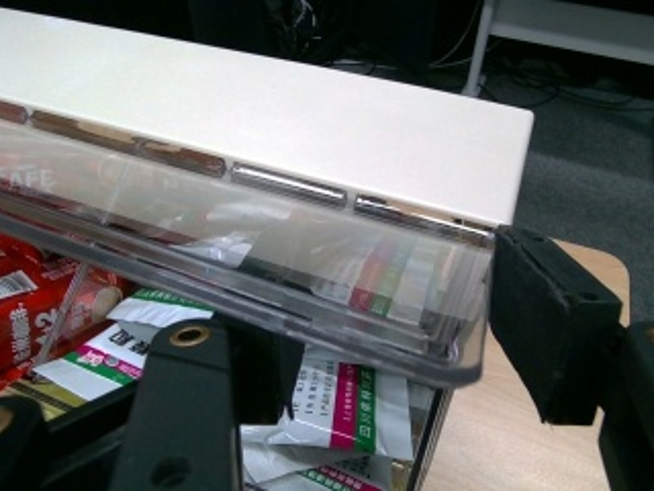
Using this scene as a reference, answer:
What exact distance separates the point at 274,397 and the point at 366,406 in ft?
0.234

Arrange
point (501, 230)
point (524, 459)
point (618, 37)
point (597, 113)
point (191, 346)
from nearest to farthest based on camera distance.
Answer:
point (191, 346) < point (501, 230) < point (524, 459) < point (618, 37) < point (597, 113)

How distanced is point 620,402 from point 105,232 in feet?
0.343

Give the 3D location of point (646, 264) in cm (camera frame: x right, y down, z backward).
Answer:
(88.5, 5.4, -115.0)

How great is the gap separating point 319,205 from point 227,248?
3.2cm

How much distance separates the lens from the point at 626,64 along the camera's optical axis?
1.654 m

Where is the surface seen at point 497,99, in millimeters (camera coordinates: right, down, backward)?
(681, -583, -1713)

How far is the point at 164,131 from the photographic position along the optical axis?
0.519 ft

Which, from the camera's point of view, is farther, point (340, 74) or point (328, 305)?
point (340, 74)

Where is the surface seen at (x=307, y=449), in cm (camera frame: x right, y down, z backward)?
(-0.6, 6.3, -13.8)

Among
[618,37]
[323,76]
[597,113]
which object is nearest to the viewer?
[323,76]

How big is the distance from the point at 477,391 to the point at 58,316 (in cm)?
29.2

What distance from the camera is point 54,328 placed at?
0.529 ft

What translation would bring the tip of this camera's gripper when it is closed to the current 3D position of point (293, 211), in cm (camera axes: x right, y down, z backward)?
(-2.7, -1.7, -0.4)

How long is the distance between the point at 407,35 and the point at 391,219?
1600 millimetres

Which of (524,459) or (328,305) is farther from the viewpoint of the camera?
(524,459)

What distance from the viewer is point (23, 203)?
0.108m

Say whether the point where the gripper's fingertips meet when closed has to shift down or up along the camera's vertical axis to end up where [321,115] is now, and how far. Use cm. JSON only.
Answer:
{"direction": "up", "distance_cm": 5.5}

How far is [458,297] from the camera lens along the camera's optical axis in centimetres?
8.9

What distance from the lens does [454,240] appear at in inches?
4.24

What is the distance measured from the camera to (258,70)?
184mm

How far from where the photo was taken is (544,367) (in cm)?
7.6

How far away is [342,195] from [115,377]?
101 millimetres

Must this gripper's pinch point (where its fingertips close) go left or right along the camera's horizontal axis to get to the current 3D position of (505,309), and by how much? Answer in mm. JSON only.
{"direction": "right", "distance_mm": 19}

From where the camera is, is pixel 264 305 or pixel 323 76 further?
pixel 323 76

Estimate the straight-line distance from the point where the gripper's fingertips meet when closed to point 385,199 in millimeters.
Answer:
23

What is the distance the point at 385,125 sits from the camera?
0.154 meters
